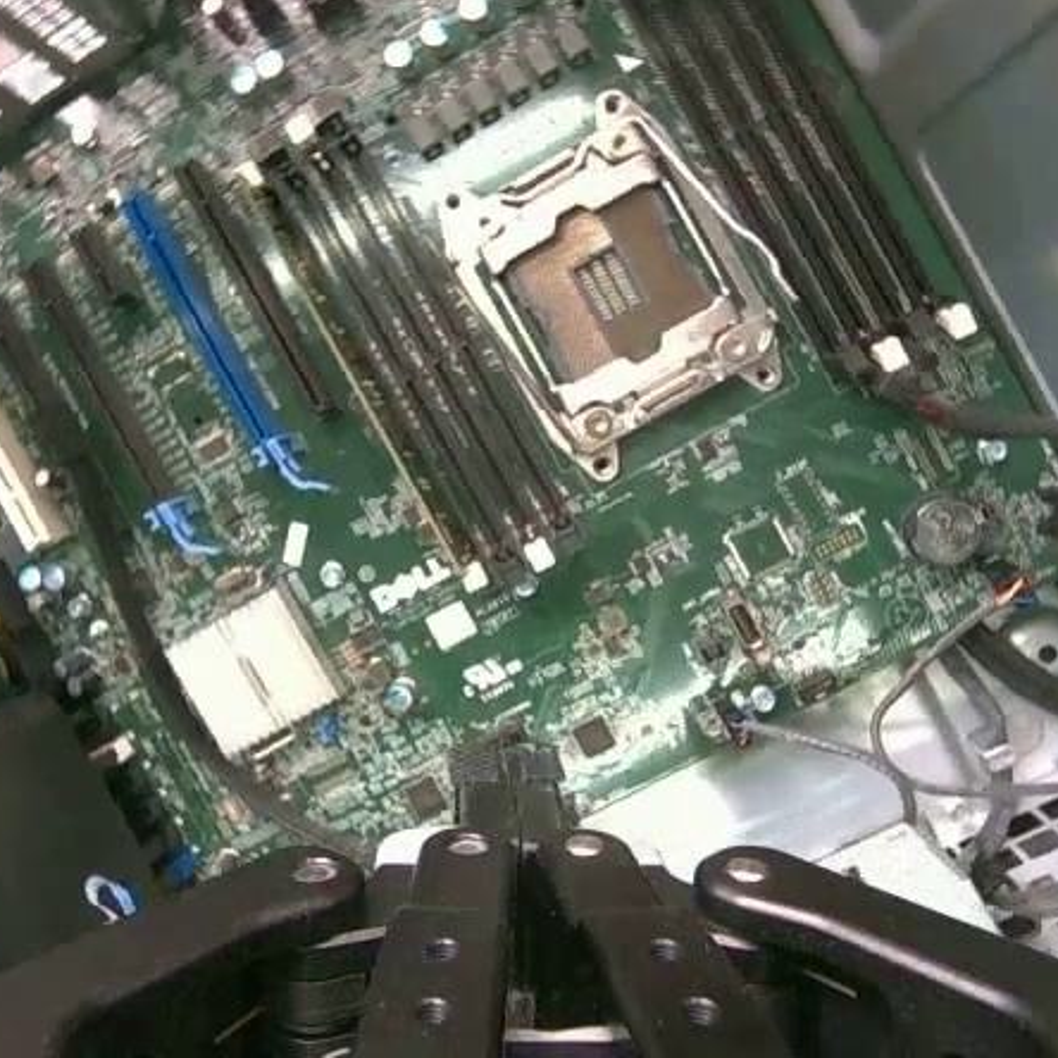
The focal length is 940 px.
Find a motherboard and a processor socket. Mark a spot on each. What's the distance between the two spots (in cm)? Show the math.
Motherboard: at (468, 289), depth ≈ 29.2 cm
Processor socket: at (599, 265), depth ≈ 28.5 cm
Difference across the image ≈ 4.0 cm
Depth difference = 29.2 - 28.5 = 0.7 cm
Straight-line distance = √(difference across the image² + depth difference²) = √(4.0² + 0.7²) = 4.1 cm
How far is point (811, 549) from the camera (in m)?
0.29
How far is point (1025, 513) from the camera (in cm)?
27.9
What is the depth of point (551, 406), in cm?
29.0
